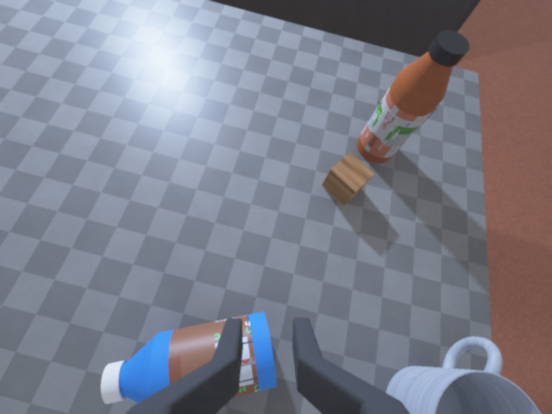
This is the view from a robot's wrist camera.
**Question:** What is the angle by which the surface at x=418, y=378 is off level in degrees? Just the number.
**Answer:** 85

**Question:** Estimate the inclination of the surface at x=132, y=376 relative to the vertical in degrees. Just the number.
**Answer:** 55

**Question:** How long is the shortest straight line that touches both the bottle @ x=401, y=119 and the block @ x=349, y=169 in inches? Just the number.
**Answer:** 1.5

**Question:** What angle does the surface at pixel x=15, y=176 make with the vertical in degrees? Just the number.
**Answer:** 90

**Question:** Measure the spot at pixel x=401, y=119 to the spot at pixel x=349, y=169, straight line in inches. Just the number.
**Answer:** 3.0

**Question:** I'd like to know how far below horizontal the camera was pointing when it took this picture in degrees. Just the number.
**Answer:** 67

